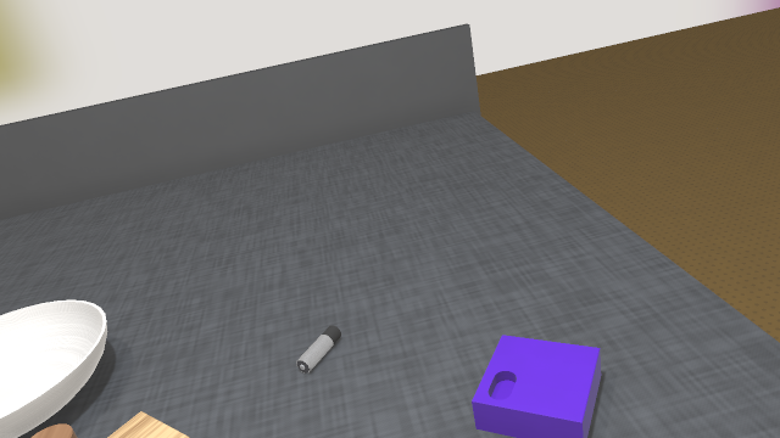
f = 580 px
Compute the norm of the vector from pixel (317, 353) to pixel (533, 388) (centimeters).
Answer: Roughly 19 centimeters
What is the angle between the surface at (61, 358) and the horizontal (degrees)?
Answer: Roughly 26°
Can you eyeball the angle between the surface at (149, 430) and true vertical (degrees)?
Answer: Roughly 90°
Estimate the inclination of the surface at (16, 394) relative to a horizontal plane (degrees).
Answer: Roughly 0°
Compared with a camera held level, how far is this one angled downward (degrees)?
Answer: Roughly 25°
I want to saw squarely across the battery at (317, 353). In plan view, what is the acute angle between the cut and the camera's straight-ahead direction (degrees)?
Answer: Roughly 61°
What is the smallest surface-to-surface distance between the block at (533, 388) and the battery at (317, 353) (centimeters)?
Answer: Roughly 15 centimeters
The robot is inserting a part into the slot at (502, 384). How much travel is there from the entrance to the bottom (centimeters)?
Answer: Roughly 1 centimeter
